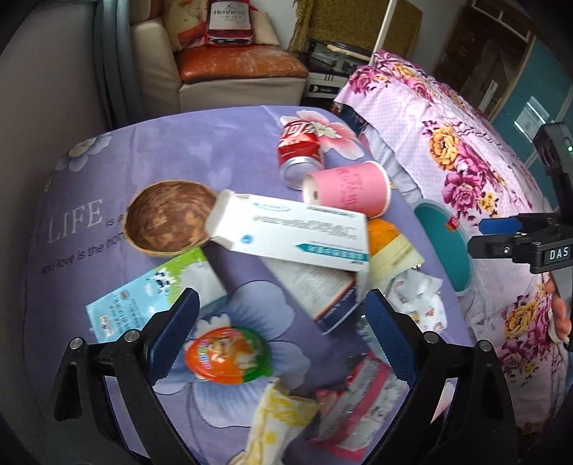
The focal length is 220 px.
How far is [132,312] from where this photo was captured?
135mm

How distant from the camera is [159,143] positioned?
0.284 m

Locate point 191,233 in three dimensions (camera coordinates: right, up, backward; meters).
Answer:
(-0.095, -0.001, -0.220)

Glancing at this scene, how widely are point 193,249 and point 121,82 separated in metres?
0.896

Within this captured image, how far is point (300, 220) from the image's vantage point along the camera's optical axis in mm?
178

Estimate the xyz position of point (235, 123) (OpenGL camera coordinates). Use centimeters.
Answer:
(-7.6, 18.7, -33.7)

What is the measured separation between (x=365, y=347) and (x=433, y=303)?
100 millimetres

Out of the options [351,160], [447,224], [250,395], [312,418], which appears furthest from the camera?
[447,224]

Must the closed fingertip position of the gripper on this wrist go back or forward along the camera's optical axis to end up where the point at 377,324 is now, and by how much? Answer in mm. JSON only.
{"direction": "back", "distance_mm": 40}

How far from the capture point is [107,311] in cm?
12.7

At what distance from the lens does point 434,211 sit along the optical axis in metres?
0.439

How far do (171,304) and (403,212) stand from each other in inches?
12.88

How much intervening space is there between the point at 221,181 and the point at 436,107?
720 mm

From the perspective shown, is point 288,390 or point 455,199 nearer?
point 288,390

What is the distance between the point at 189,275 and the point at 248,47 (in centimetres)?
127.6

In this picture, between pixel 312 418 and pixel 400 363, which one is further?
pixel 312 418

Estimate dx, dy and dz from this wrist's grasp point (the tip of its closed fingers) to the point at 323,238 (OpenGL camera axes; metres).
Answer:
(0.034, 0.031, -0.039)

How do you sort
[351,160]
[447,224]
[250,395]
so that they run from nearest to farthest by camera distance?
[250,395] < [351,160] < [447,224]

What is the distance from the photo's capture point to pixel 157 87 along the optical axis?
26.40 inches

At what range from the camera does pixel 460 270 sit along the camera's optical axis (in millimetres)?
399

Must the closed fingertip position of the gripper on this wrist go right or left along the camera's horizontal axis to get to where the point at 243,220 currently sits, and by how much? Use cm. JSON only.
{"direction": "left", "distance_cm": 2.9}

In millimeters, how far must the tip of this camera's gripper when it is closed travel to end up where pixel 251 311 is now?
81

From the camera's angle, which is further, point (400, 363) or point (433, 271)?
point (433, 271)

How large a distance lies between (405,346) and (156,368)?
92mm

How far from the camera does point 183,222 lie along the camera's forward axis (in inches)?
8.94

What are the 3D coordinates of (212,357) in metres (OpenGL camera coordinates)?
(-0.053, -0.097, -0.145)

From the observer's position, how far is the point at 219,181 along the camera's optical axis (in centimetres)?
26.6
